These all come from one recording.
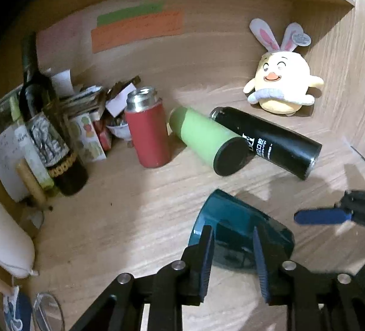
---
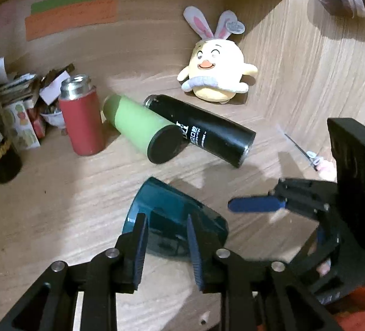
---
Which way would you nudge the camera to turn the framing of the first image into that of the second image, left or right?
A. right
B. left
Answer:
A.
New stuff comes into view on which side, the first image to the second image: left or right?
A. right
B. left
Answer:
A.
